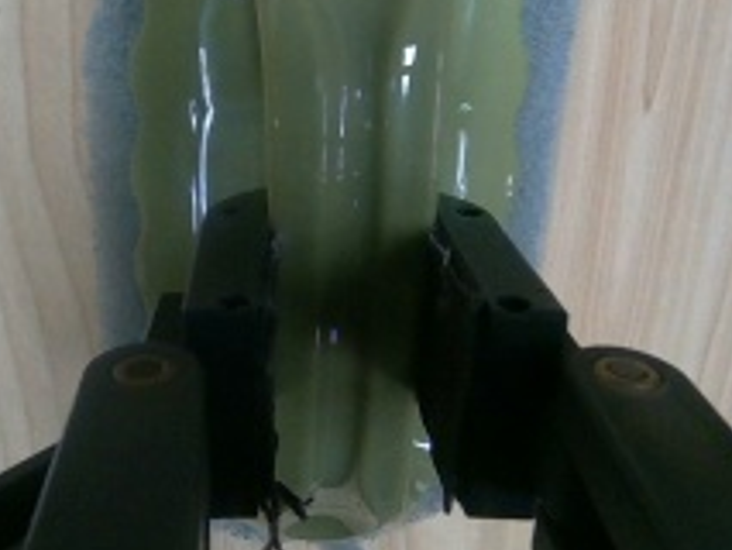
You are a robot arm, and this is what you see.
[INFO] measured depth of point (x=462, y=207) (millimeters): 98
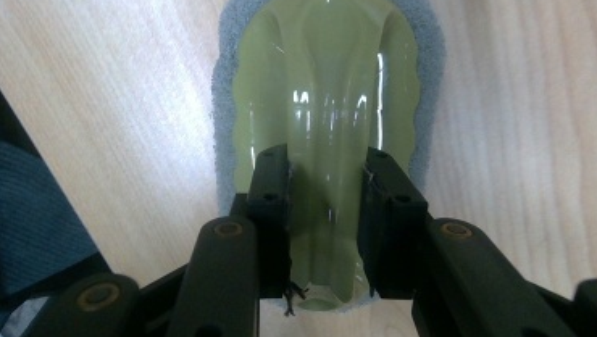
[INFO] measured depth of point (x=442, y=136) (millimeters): 166
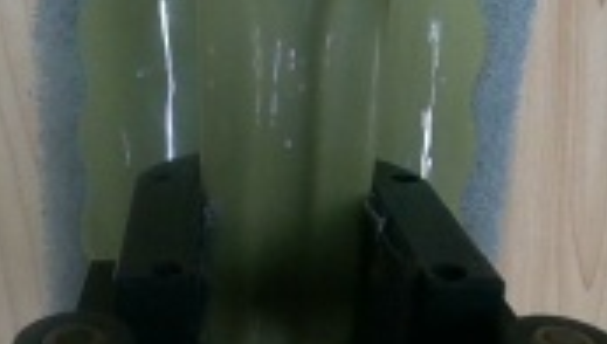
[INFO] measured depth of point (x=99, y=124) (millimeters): 95
